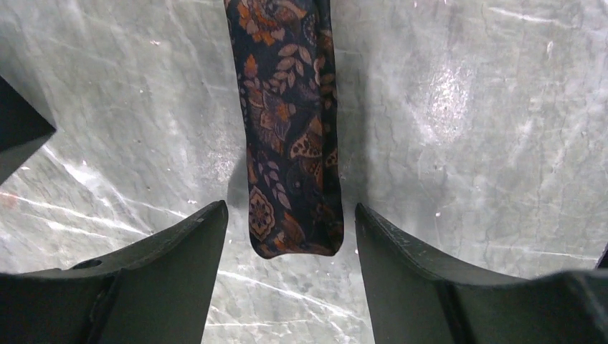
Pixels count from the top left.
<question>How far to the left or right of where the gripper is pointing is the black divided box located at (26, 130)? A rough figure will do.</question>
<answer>5 inches left</answer>
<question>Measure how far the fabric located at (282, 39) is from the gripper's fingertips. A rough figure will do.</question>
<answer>3 inches</answer>
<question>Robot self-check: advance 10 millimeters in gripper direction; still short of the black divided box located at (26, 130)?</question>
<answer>yes</answer>
